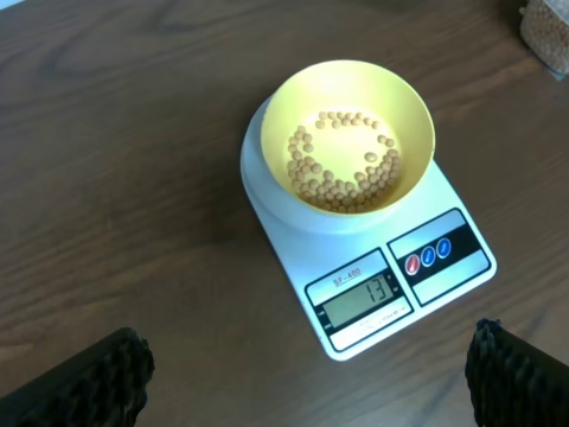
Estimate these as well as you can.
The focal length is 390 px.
1. How should I move, left or right, to get my gripper in line with the pale-yellow bowl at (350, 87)?
right
2. how far forward must the claw go to be level with the white scale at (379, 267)
Answer in centimeters.
17.8
3. Along the approach axis only, how far from the fingertips to the pale-yellow bowl? Answer in centimeters.
23.8
